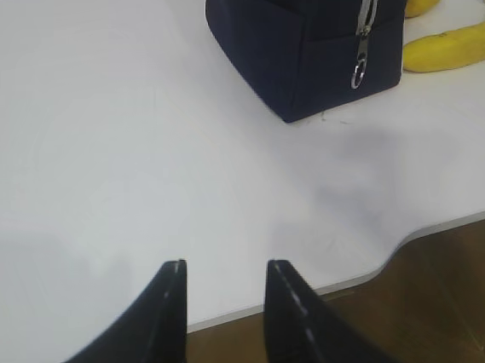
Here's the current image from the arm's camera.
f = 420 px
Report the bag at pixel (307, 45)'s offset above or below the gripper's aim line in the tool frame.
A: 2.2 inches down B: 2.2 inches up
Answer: B
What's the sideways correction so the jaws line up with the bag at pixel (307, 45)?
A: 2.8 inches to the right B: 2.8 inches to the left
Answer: A
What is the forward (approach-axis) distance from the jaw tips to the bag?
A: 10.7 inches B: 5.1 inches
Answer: A
